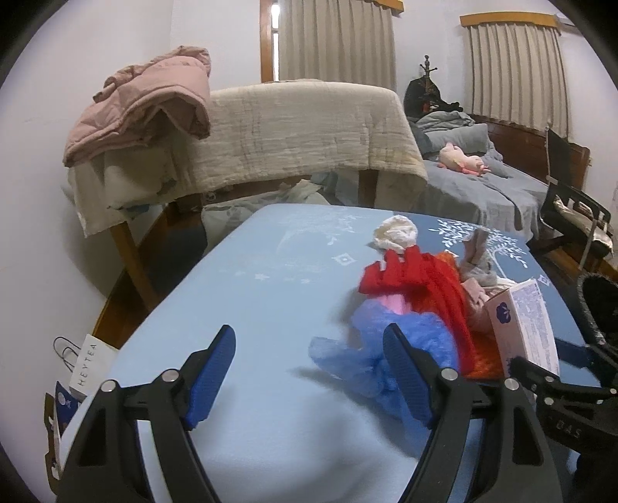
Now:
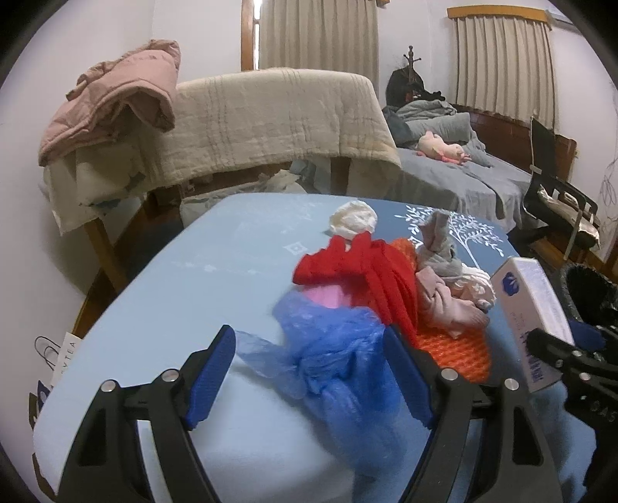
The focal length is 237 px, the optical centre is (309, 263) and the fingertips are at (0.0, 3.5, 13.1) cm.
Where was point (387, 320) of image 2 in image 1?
[447, 324]
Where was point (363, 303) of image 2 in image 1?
[426, 309]
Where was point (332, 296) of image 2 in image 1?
[397, 303]
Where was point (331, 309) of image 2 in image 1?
[400, 315]
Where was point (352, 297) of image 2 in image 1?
[411, 304]
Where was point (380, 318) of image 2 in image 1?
[443, 321]
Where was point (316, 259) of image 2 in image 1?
[380, 271]
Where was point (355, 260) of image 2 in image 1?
[415, 272]
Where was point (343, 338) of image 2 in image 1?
[420, 339]
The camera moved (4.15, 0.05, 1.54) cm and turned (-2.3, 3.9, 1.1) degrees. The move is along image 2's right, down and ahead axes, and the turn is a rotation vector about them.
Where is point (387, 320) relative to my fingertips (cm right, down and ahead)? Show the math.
In image 1: (447, 324)
Lens distortion: too large to triangulate
Estimated depth ≈ 13.7 cm
Right of the camera ≈ 4.8 cm
Down from the camera ≈ 3.5 cm
Offset = (right, down, depth) − fingertips = (4.8, 3.5, 13.7) − (0.0, 3.5, 13.1) = (4.8, 0.0, 0.6) cm
Between the fingers? maybe
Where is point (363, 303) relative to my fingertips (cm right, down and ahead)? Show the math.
In image 1: (426, 309)
Lens distortion: too large to triangulate
Estimated depth ≈ 15.1 cm
Right of the camera ≈ 3.6 cm
Down from the camera ≈ 2.6 cm
Offset = (right, down, depth) − fingertips = (3.6, 2.6, 15.1) − (0.0, 3.5, 13.1) = (3.6, -0.9, 2.0) cm
Between the fingers? no
